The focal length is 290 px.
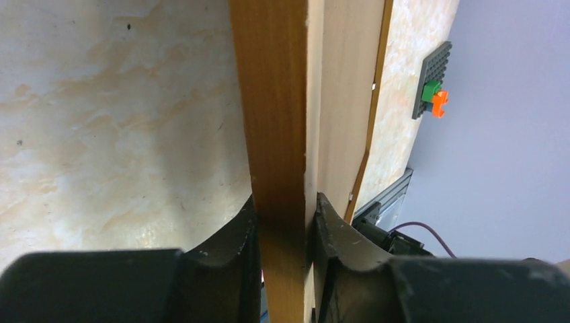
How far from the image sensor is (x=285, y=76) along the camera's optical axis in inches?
3.07

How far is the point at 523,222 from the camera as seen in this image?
2.178ft

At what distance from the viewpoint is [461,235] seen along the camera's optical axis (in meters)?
0.764

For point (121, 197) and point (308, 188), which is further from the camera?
point (121, 197)

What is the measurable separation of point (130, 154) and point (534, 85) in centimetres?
74.5

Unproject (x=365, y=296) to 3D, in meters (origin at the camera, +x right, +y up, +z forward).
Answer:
(0.014, -0.024, 0.052)

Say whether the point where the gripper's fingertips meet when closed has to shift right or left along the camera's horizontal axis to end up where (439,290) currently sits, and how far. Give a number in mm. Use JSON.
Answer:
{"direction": "right", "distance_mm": 17}

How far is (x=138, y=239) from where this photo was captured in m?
0.214

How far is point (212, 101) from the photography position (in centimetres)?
21.9

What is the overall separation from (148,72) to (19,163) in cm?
8.0

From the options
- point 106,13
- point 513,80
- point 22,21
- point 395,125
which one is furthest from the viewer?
point 513,80

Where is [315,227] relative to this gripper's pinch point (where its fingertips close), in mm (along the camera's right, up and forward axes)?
(10, -8, -31)

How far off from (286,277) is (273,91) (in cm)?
8.1

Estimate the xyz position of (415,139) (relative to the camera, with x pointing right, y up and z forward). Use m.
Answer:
(0.334, 0.058, 0.772)

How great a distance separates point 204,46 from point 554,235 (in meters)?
0.813

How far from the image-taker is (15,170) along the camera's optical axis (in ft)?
0.473

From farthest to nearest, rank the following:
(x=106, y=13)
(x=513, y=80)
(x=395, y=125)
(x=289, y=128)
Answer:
(x=513, y=80) > (x=395, y=125) > (x=106, y=13) > (x=289, y=128)

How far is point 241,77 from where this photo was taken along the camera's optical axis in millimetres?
82

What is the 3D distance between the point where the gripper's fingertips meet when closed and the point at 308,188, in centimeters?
5.0

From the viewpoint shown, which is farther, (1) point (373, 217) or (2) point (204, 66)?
(1) point (373, 217)

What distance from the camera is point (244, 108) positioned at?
0.287 feet

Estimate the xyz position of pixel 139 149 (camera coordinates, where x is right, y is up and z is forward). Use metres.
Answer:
(-0.099, 0.008, 0.189)

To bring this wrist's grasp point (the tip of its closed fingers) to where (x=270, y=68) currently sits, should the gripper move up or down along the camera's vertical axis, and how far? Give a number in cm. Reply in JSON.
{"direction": "up", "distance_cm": 4.4}

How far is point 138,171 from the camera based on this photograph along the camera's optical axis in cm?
19.5

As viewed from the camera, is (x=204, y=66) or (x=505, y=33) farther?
(x=505, y=33)

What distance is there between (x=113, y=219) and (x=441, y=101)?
58.9 centimetres
